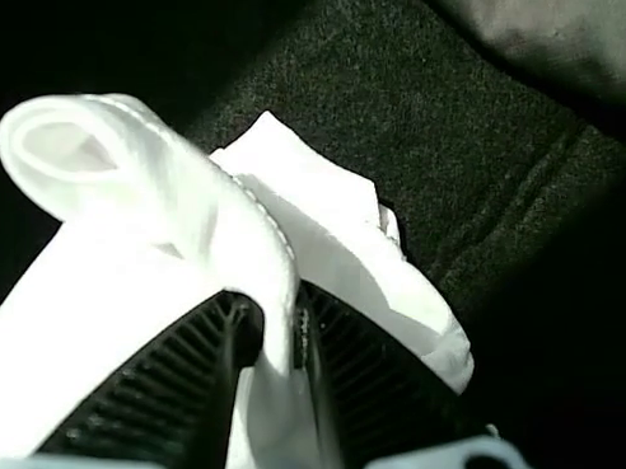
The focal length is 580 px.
Prompt: Less than 5 centimetres from the camera: is that where the spot at pixel (416, 398) is? True or false?
Response: False

Prompt: Less than 10 centimetres from the camera: is that where the spot at pixel (216, 31) is? True or false?
Response: False

Prompt: Less than 10 centimetres from the camera: is that where the spot at pixel (85, 1) is? True or false?
Response: False

Prompt: Less than 11 centimetres from the camera: is that where the spot at pixel (60, 14) is? True or false?
Response: False

Prompt: Less than 32 centimetres from the camera: is that where the spot at pixel (174, 27) is? True or false?
Response: True

Prompt: Less than 32 centimetres from the camera: is that where the spot at pixel (495, 158) is? True or false?
Response: True

Prompt: Distance of the spot at pixel (85, 1) relative to the spot at pixel (174, 27)? I need it in centimetres. Tell me briefly.
Response: ~3.1 centimetres

